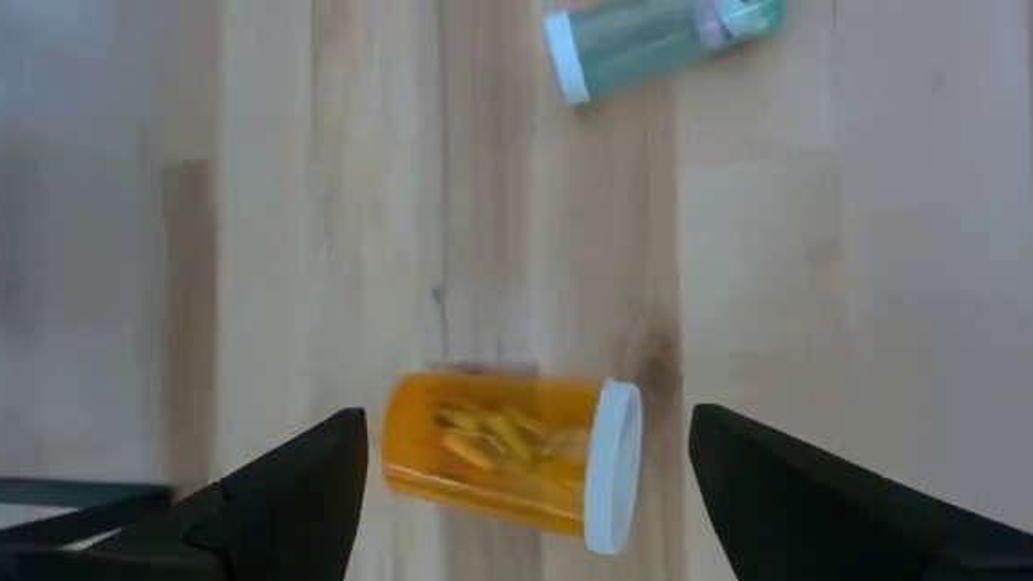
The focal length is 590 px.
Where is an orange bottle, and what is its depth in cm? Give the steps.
Position in the image: (511, 446)
Endpoints: (505, 518), (518, 378)
Size in pixels = √((518 − 505)² + (518 − 378)²) = 141 px
Real size ≈ 4.3 cm
Depth = focal length × real size ÷ size in pixels = 590 × 4.3 ÷ 141 = 18.0 cm
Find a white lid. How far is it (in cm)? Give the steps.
Position in the image: (616, 440)
Endpoints: (604, 553), (621, 382)
Size in pixels = √((621 − 604)² + (553 − 382)²) = 172 px
Real size ≈ 4.3 cm
Depth = focal length × real size ÷ size in pixels = 590 × 4.3 ÷ 172 = 14.8 cm
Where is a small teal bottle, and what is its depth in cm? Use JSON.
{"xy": [623, 42], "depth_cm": 17.0}
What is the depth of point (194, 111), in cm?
24.3
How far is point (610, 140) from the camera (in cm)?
18.7
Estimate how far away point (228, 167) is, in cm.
23.6
